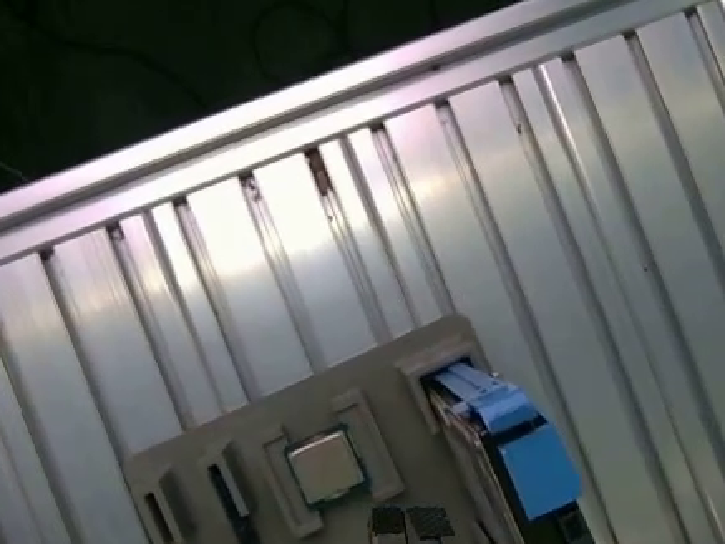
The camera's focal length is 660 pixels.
The distance between the lens and the spot at pixel <253, 291> is 37 cm.
Measured from the camera, the spot at pixel <478, 55> is 39 cm away.
Ranking the spot at pixel <63, 60> and the spot at pixel <332, 301> by depth, the farther comes out as the spot at pixel <63, 60>.
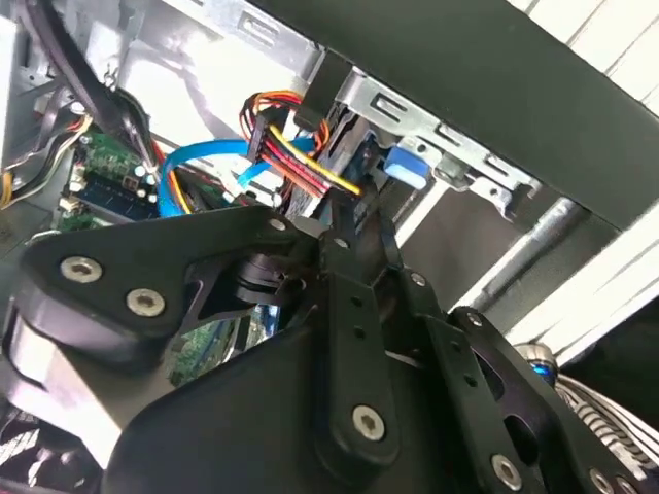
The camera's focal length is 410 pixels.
The distance between the lens and the spot at pixel <244, 343> is 34 cm.
Measured from the camera, the spot at pixel <304, 252> is 11 cm away.
Ranking the spot at pixel <197, 432> and the spot at pixel <293, 47> by depth, the farther comes out as the spot at pixel <293, 47>.
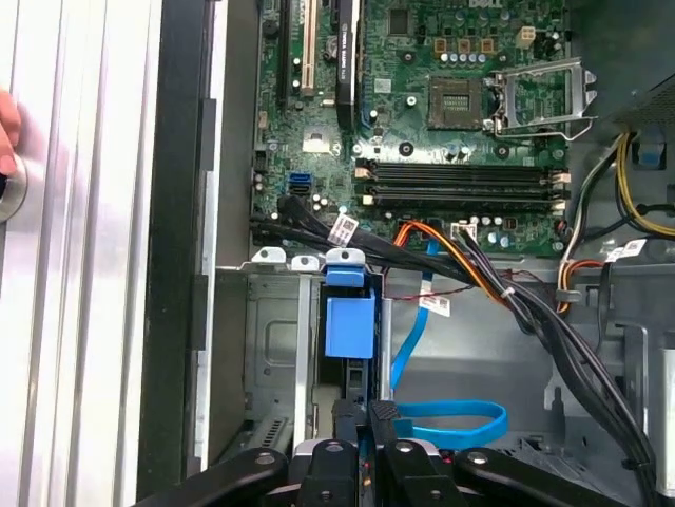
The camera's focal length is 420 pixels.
The distance between the lens and the spot at pixel <658, 171> is 33 cm.
Measured from the camera, the spot at pixel <565, 490> is 10 cm away.
Ranking the spot at pixel <382, 83> and the spot at pixel <413, 488> by depth, the farther comes out as the spot at pixel <382, 83>.
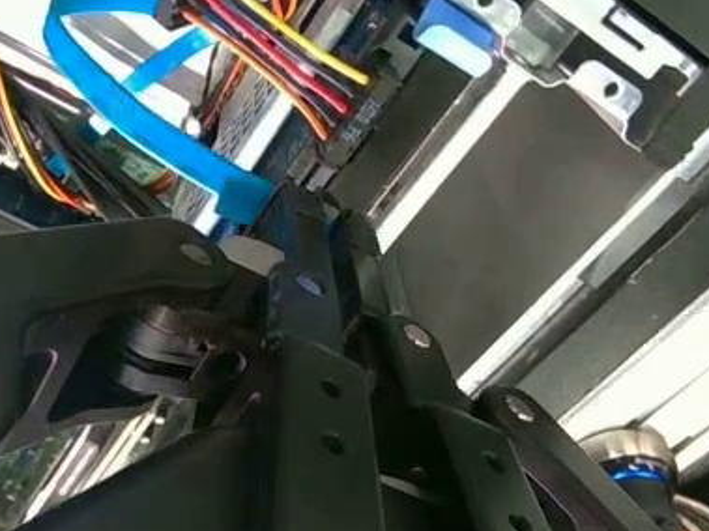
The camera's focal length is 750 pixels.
The distance between the lens and the spot at pixel <534, 114> is 27 cm.
Measured from the camera, the spot at pixel <347, 464> is 8 cm away.
Ranking the spot at pixel <651, 0> and the spot at pixel <421, 215> by depth, the farther comes out as the spot at pixel <421, 215>.
